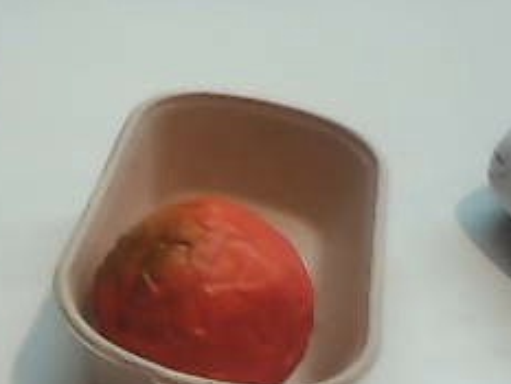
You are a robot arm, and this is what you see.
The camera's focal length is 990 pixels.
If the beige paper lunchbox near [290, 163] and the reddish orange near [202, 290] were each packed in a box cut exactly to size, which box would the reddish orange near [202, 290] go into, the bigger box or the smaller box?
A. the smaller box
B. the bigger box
A. the smaller box
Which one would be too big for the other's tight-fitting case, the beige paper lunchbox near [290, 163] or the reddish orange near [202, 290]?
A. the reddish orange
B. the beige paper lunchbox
B. the beige paper lunchbox
